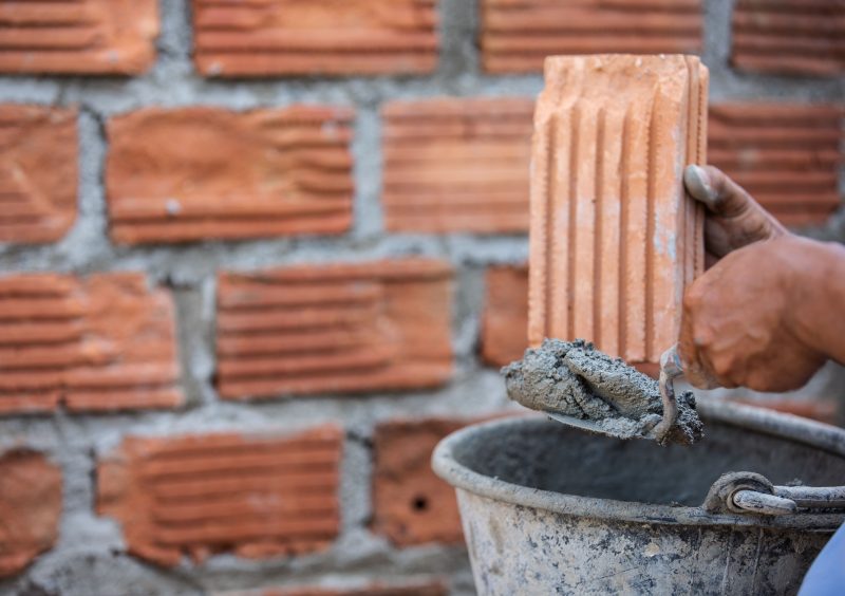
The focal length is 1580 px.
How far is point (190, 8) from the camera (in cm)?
98.9
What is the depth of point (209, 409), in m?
1.015
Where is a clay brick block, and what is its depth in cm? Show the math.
Location: (615, 201)
Opposite edges: (604, 351), (627, 55)
Size in the image = √((627 - 604)² + (351 - 55)²) = 297 px
Actual size ≈ 15.5 cm
Depth = focal length × actual size / size in the image = 1580 × 15.5 / 297 = 82.5 cm
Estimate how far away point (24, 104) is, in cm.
97.9
